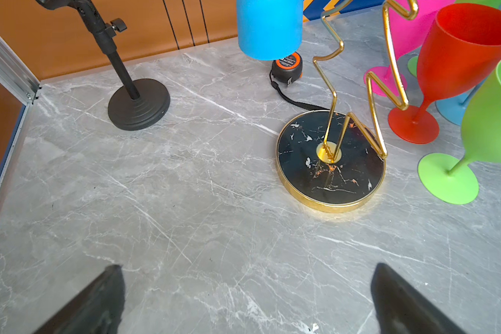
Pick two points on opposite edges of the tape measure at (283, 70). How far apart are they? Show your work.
Actual span ≈ 5.6 cm
Edge pixels: (272, 75), (302, 64)
Span in the image = √((302 - 272)² + (75 - 64)²) = 32 px
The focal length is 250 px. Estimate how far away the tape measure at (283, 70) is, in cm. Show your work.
Distance from the camera = focal length × actual span / span in the image = 250 × 5.6 / 32 = 43.8 cm
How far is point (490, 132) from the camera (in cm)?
24.9
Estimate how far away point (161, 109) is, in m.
0.454
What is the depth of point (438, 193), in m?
0.346
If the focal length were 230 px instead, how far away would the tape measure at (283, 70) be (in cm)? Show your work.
Distance from the camera = focal length × actual span / span in the image = 230 × 5.6 / 32 = 40.2 cm
